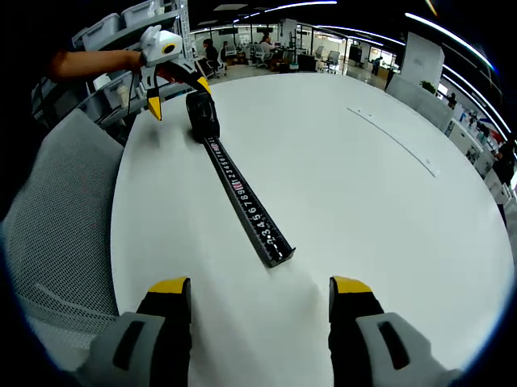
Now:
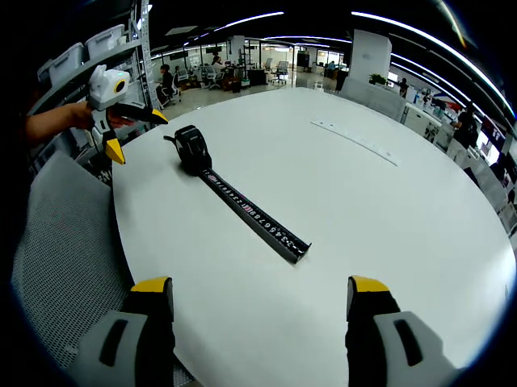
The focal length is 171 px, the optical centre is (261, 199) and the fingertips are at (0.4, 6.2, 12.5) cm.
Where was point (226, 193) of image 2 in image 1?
[222, 164]
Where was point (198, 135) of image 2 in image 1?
[207, 100]
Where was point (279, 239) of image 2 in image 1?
[259, 230]
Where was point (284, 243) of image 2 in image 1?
[264, 237]
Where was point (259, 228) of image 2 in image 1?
[241, 212]
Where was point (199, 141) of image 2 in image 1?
[207, 106]
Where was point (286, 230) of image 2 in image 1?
[272, 221]
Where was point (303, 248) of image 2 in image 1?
[285, 251]
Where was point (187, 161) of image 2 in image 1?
[195, 126]
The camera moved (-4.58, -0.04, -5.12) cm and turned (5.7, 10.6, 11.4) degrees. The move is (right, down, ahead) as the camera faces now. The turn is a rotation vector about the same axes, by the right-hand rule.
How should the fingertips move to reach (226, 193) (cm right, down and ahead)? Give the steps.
In image 1: (222, 164)
Lens distortion: small
Corrected for the turn = (222, 164) rotated by (-5.7, -10.6, -11.4) degrees = (183, 192)
Disparity in x = 183 − 226 = -43 px
Pixels from centre = 183 − 261 = -78 px
Depth = (focal length × move right − pixels from centre × move ahead) / disparity = (171 × (-4.58) − (-78) × (-5.12)) / (-43) = (-783.18 − 399.36) / (-43) = -1182.54 / (-43) = 27.5 cm
Right of the camera = (x − centre x) × depth / focal length = (226 − 261) × 27.5 / 171 = -5.6 cm
Down from the camera = (y − centre y) × depth / focal length = (193 − 199) × 27.5 / 171 = -1.0 cm
From the fingertips = (right, down, depth) − fingertips = (-5.6, -1.0, 27.5) − (0.4, 6.2, 12.5) = (-6.0, -7.2, 15.0) cm
Between the fingers? no
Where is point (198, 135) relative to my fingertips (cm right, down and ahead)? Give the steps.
In image 1: (207, 100)
Lens distortion: too large to triangulate
Depth by eye ≈ 28.1 cm
Right of the camera ≈ -11.5 cm
Down from the camera ≈ -11.8 cm
From the fingertips = (right, down, depth) − fingertips = (-11.5, -11.8, 28.1) − (0.4, 6.2, 12.5) = (-11.9, -18.0, 15.6) cm
Between the fingers? no
